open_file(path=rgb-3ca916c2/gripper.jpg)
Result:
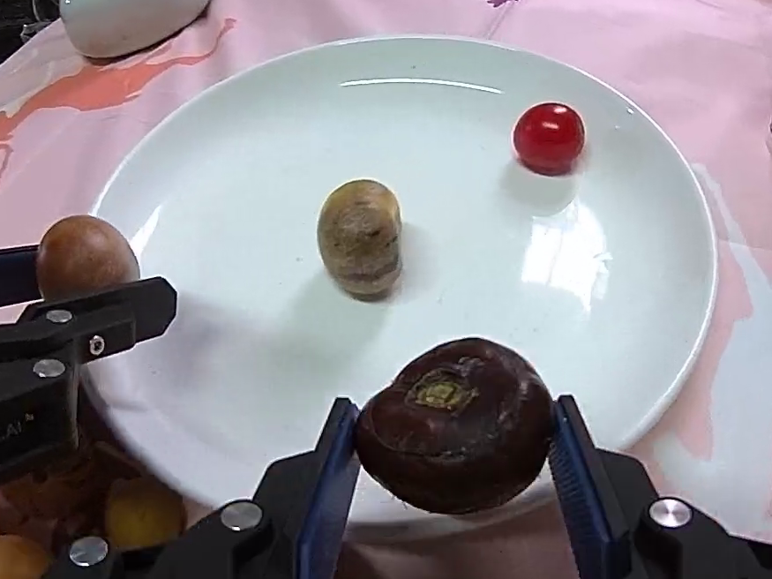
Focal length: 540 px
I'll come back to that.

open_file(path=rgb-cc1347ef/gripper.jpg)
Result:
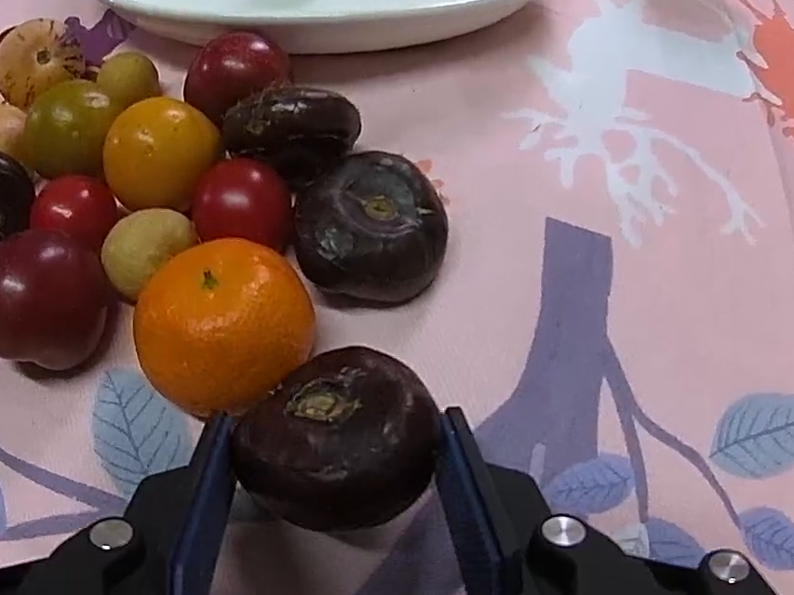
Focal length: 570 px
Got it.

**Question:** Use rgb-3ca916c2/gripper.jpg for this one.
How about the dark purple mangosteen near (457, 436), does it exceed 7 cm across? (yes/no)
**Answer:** No.

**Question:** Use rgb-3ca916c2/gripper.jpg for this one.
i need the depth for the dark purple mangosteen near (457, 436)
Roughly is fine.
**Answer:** Close to 10 cm.

